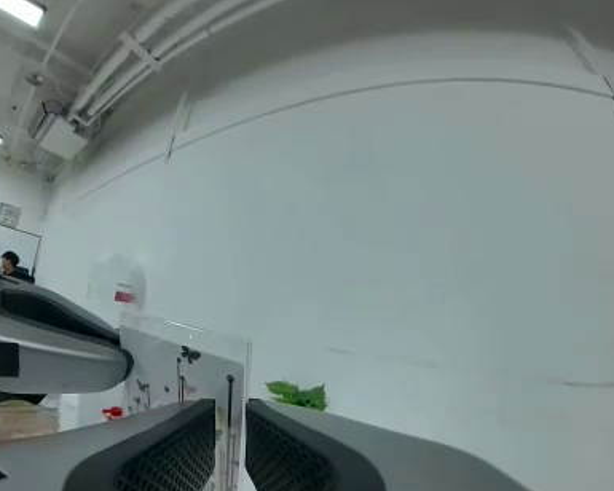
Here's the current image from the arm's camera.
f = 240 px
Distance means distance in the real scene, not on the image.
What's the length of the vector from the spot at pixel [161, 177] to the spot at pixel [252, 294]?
3.6 feet

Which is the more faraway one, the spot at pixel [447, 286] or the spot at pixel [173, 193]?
The spot at pixel [173, 193]

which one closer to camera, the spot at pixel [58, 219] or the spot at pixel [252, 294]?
The spot at pixel [252, 294]

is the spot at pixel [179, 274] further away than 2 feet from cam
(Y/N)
Y

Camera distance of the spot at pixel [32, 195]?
8.8 feet

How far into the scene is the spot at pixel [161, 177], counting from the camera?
4.5 feet

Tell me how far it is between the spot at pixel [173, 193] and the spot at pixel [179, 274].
1.8 feet

